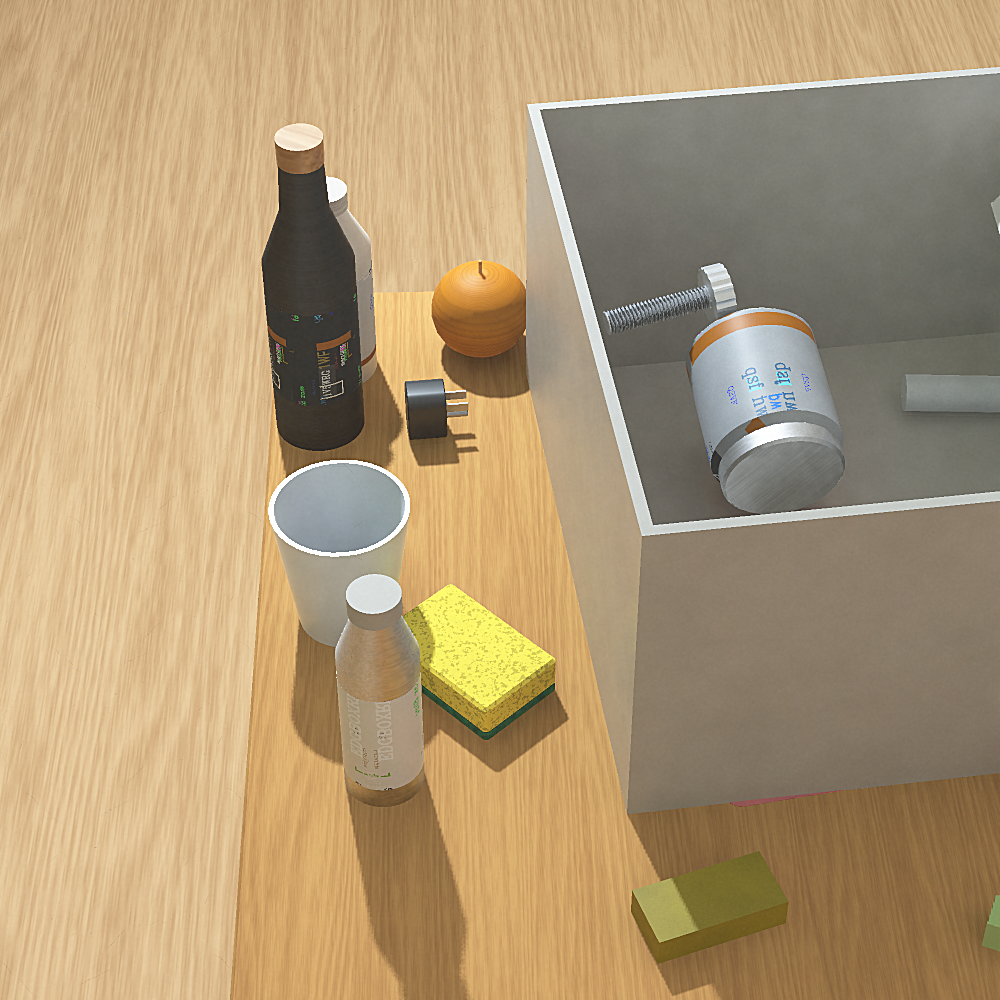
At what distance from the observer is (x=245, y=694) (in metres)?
2.61

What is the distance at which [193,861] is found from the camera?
7.973ft

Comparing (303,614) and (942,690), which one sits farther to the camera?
(303,614)

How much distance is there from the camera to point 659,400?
5.077 feet

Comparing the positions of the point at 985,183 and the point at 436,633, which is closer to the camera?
the point at 436,633

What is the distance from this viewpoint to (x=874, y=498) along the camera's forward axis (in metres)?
1.47

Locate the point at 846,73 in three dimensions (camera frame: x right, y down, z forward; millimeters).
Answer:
(552, -680, 3581)

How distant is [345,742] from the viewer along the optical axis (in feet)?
4.16

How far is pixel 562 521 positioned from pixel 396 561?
0.483ft

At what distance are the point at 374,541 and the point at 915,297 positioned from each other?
43.9 cm

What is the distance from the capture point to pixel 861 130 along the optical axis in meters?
1.47

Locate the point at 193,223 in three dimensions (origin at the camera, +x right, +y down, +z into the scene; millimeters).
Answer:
(-449, -405, 3290)

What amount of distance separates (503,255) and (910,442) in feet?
5.79

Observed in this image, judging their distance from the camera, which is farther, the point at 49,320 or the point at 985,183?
the point at 49,320

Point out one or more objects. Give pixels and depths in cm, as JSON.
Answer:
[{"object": "bolt", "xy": [705, 298], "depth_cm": 143.3}, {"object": "cup", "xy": [337, 524], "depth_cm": 139.5}]

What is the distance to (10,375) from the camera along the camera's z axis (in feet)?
9.96

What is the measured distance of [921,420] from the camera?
1.53 meters

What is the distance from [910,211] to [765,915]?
533 mm
